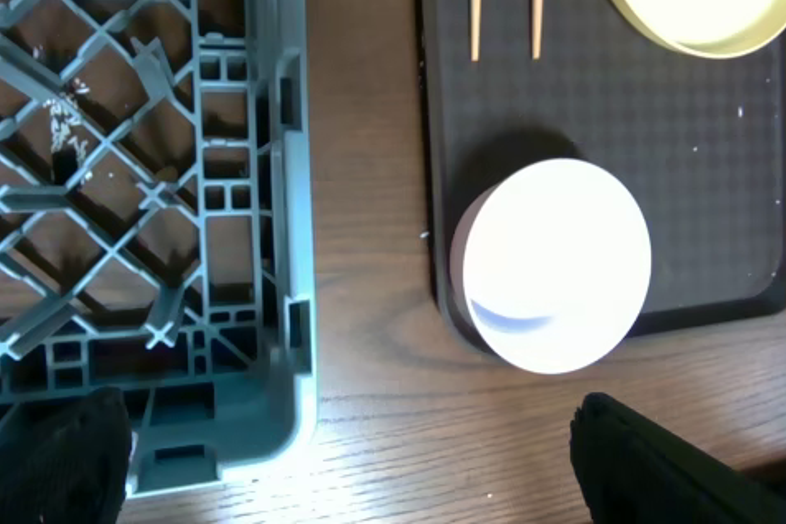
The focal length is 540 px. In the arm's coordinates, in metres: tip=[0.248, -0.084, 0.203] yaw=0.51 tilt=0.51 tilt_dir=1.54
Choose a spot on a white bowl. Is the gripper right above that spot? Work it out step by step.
White bowl: pixel (549, 267)
Spot straight below the gripper: (247, 279)
Error right in the image ≈ 0.189 m
Error up in the image ≈ 0.003 m
Image right, in the arm's axes = (cos(yaw), sin(yaw)) = (cos(0.51), sin(0.51)) = (0.873, 0.488)
Image up, in the arm's axes = (-sin(yaw), cos(yaw)) = (-0.488, 0.873)
Move = error right × image right + error up × image up = 0.189 × (0.873, 0.488) + 0.003 × (-0.488, 0.873) = (0.164, 0.095) m
New position = tip + move = (0.248, -0.084) + (0.164, 0.095) = (0.412, 0.011) m
Distance to move = √(0.164² + 0.095²) = 0.190 m
Lined up (within 0.02 m)? 0.190 ≥ 0.02, so no
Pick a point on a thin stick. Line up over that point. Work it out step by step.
Thin stick: pixel (475, 20)
Spot straight below the gripper: (247, 279)
Error right in the image ≈ 0.133 m
Error up in the image ≈ 0.155 m
Image right, in the arm's axes = (cos(yaw), sin(yaw)) = (cos(0.51), sin(0.51)) = (0.873, 0.488)
Image up, in the arm's axes = (-sin(yaw), cos(yaw)) = (-0.488, 0.873)
Move = error right × image right + error up × image up = 0.133 × (0.873, 0.488) + 0.155 × (-0.488, 0.873) = (0.040, 0.200) m
New position = tip + move = (0.248, -0.084) + (0.040, 0.200) = (0.288, 0.116) m
Distance to move = √(0.040² + 0.200²) = 0.204 m
Lined up before the move (within 0.02 m)? 0.204 ≥ 0.02, so no
